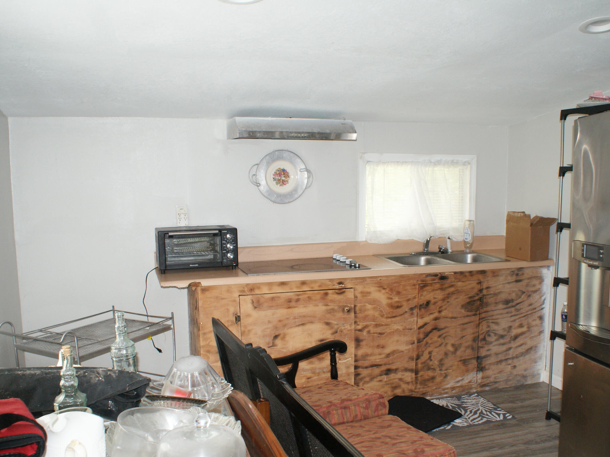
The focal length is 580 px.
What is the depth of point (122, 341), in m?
1.96
